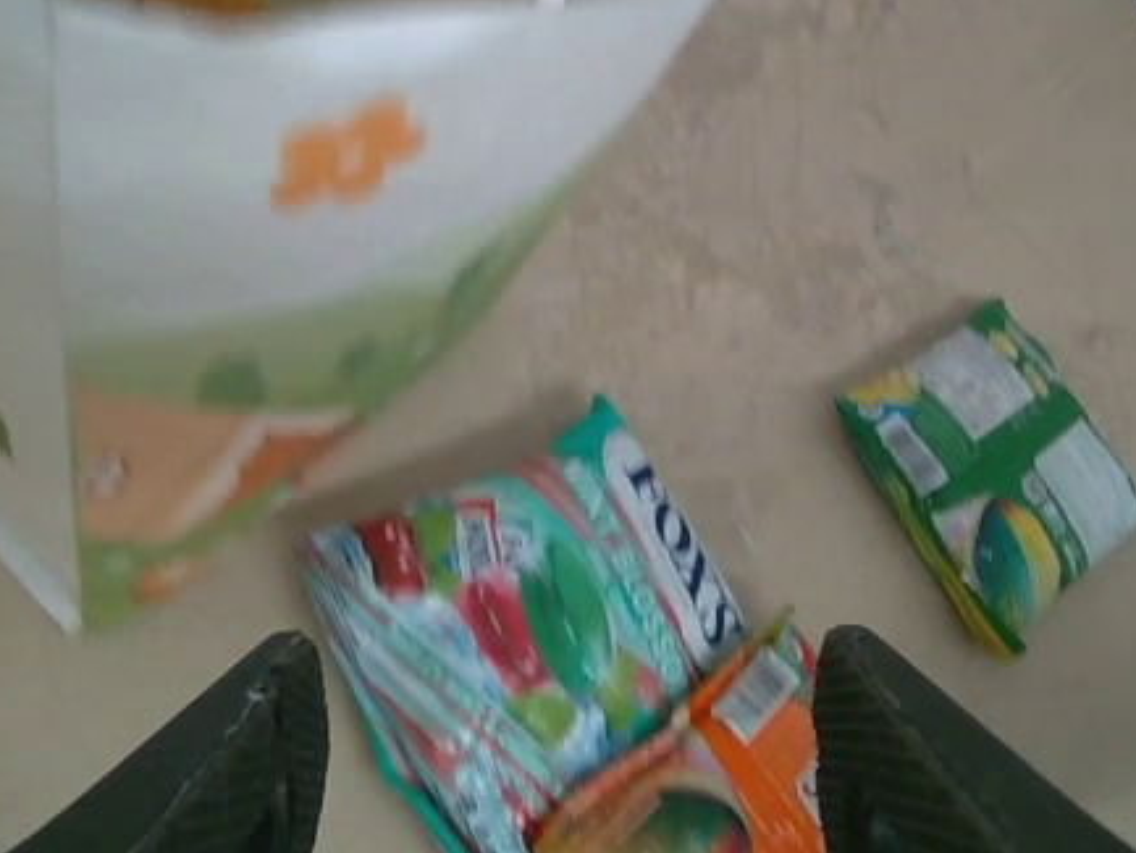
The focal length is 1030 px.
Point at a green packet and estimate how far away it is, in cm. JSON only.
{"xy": [1011, 494], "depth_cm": 46.3}
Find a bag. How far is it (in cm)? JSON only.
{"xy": [135, 245], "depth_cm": 15.4}
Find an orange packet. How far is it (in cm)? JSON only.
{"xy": [688, 849], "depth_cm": 33.3}
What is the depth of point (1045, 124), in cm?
66.9
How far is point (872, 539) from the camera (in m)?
0.459
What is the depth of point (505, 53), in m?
0.147
